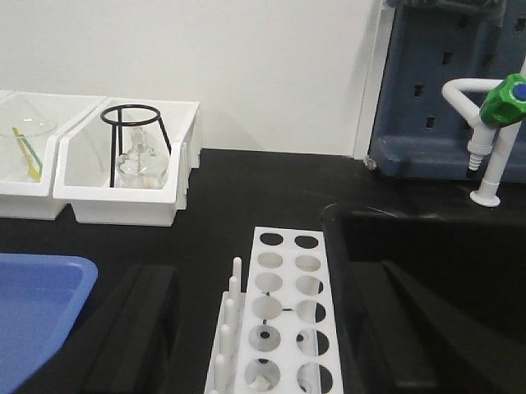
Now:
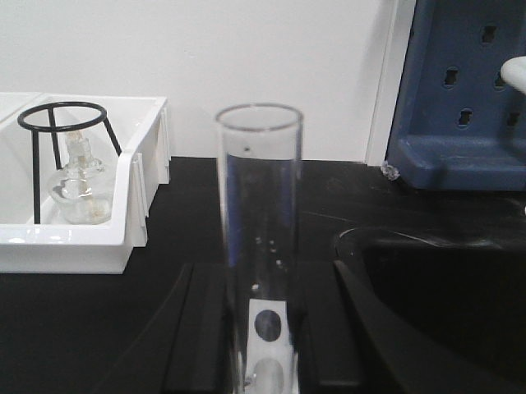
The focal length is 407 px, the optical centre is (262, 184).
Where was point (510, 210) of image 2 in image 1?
[459, 194]
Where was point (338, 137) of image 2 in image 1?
[331, 136]
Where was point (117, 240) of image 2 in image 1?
[171, 199]
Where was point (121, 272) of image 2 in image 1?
[170, 225]
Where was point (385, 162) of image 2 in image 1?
[367, 156]
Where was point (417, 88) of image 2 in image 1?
[392, 99]
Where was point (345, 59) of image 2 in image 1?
[337, 75]
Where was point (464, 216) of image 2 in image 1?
[422, 197]
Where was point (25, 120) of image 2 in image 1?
[105, 117]
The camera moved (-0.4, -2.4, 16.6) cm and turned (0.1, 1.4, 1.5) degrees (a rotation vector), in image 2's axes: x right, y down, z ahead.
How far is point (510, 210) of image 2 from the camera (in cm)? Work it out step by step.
Same point in image 1: (459, 194)
Lens distortion: small
Without the rotation = (459, 194) rotated by (-0.1, -1.4, -1.5) degrees = (447, 190)
Disparity in x = 447 - 510 = -63 px
Pixels from centre = 447 - 262 = 185 px
Depth = (focal length * move right - pixels from centre * move ahead) / disparity = (407 * (-0.4) - 185 * 16.6) / (-63) = (-162.8 - 3071) / (-63) = -3233.8 / (-63) = 51.3 cm
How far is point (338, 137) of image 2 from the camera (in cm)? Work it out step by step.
Same point in image 1: (331, 136)
Lens distortion: small
Without the rotation = (331, 136) rotated by (-0.1, -1.4, -1.5) degrees = (320, 135)
Disparity in x = 320 - 338 = -18 px
Pixels from centre = 320 - 262 = 58 px
Depth = (focal length * move right - pixels from centre * move ahead) / disparity = (407 * (-0.4) - 58 * 16.6) / (-18) = (-162.8 - 962.8) / (-18) = -1125.6 / (-18) = 62.5 cm
